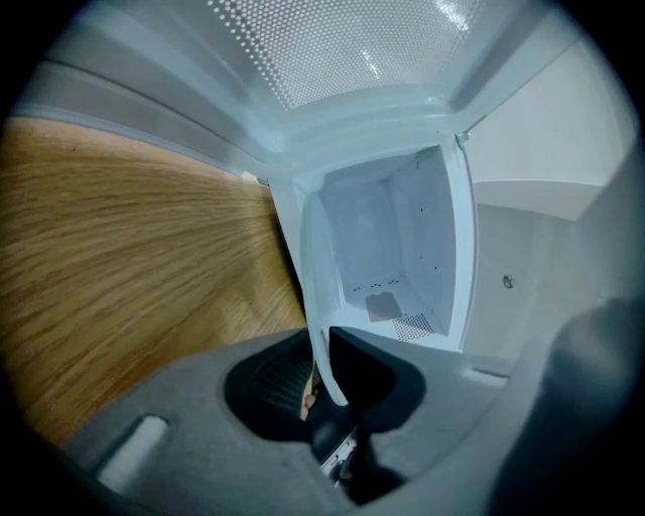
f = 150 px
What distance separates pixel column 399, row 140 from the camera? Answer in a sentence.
Pixel column 399, row 140 sits about 12.0 centimeters away.
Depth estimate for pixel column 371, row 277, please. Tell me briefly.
44.4 centimeters or so.
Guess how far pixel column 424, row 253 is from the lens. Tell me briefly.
Approximately 27.1 centimeters.
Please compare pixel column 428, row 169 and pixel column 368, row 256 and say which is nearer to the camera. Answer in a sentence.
Pixel column 428, row 169 sits closer.
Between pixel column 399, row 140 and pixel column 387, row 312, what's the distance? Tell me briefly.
~30.9 centimeters
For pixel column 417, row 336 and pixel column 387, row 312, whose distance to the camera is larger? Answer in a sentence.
Pixel column 387, row 312 is the farther one.
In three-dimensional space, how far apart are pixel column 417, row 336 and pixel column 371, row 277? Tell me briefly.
Around 23.7 centimeters.
